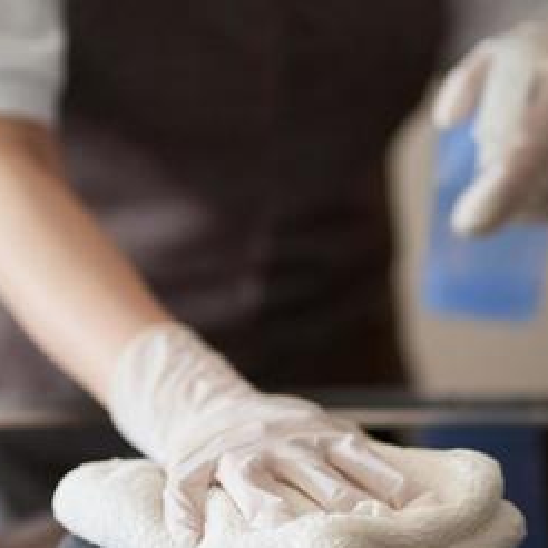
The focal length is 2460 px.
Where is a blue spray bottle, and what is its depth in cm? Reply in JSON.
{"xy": [482, 257], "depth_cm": 185.0}
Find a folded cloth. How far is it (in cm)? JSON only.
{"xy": [308, 537], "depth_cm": 122.0}
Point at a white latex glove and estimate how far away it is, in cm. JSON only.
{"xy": [237, 437], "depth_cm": 136.0}
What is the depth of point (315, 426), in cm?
137.2
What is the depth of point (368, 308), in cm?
194.7
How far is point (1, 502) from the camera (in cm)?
142.5
